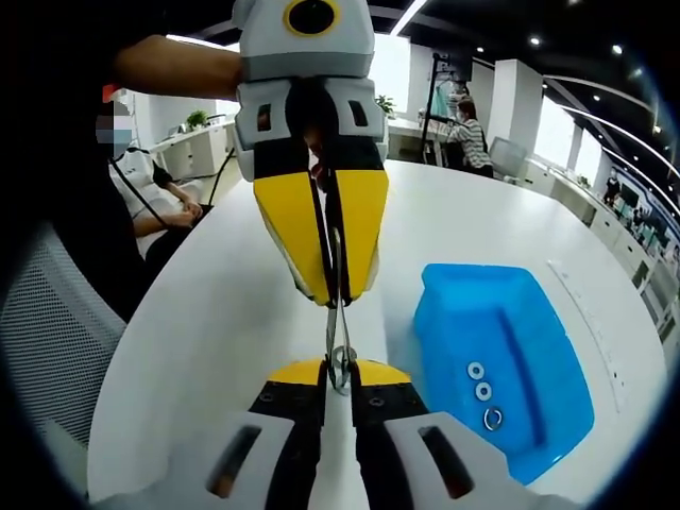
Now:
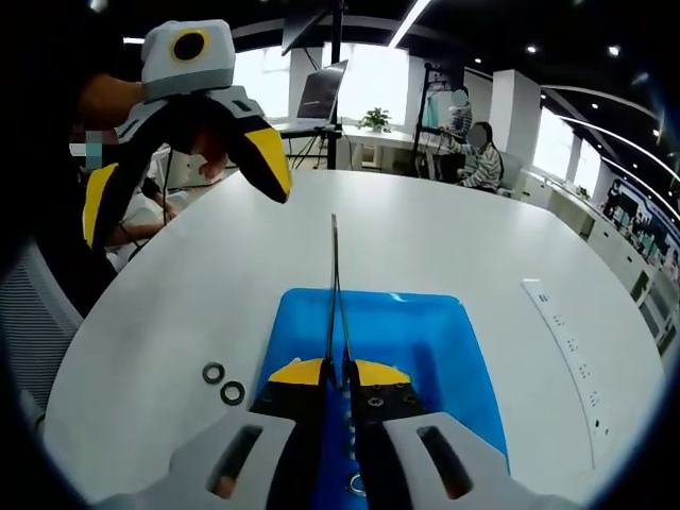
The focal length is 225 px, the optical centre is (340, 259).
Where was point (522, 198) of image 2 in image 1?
[525, 185]
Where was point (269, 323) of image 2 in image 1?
[379, 300]
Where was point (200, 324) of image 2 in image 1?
[305, 309]
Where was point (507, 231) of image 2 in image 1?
[528, 218]
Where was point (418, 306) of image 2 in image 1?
[503, 275]
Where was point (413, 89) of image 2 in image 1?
[417, 77]
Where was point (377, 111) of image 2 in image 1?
[382, 98]
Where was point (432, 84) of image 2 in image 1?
[440, 73]
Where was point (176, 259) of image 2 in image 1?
[242, 245]
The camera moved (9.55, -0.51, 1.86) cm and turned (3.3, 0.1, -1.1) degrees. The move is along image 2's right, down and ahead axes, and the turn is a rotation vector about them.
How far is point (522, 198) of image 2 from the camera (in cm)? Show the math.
Match in image 1: (525, 185)
Lens distortion: too large to triangulate
Depth by eye ≈ 241.1 cm
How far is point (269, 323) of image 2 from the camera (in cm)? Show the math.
Match in image 1: (379, 300)
Lens distortion: small
Corrected for the turn = (379, 300) rotated by (-3.3, -0.1, 1.1) degrees = (378, 314)
Disparity in x = 378 - 269 = 109 px
Pixels from centre = 378 - 340 = 38 px
Depth = (focal length * move right - pixels from centre * move ahead) / disparity = (225 * 9.55 - 38 * 1.86) / 109 = (2148.75 - 70.68) / 109 = 2078.07 / 109 = 19.1 cm
